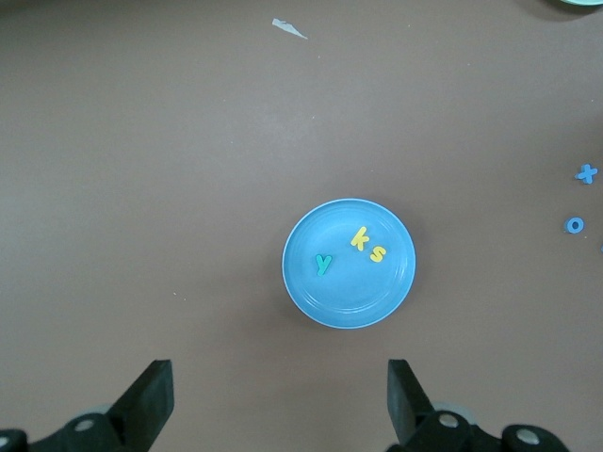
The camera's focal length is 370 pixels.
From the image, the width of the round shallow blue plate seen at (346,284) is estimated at 19.5cm.
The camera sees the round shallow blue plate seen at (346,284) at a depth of 55.9cm.
